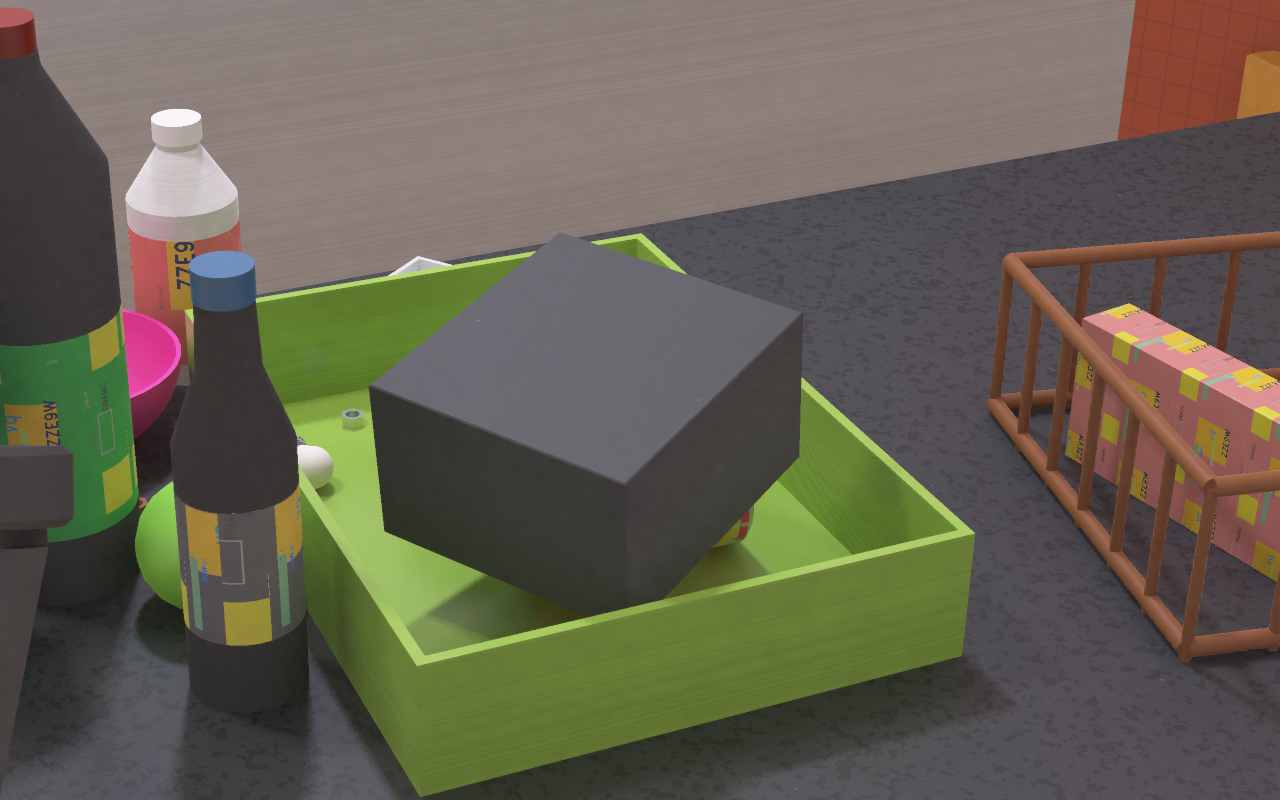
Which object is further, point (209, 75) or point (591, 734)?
point (209, 75)

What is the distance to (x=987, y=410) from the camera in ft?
4.74

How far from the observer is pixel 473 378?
3.779ft

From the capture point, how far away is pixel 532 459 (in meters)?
1.11

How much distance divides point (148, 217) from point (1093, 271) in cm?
66.1

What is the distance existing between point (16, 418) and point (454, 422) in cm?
23.0

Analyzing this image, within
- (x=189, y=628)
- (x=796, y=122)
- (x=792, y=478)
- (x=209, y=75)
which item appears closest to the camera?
(x=189, y=628)

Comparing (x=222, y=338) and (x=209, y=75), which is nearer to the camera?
(x=222, y=338)

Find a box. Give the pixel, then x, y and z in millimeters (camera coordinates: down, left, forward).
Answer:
(589, 425), at (12, 24, 1118)

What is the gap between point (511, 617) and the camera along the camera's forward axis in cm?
122.2

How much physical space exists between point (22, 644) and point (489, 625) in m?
0.53

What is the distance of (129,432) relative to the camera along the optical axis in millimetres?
1222

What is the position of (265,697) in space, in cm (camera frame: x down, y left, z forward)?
(14.8, 18.6, 114.5)

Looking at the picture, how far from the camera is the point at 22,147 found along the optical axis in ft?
3.67

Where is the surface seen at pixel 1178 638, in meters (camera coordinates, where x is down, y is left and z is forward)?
(0.124, -0.281, 1.205)

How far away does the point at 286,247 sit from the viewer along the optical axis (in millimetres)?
1850

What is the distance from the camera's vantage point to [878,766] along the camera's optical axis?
1120 millimetres

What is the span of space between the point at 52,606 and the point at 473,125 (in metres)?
0.75
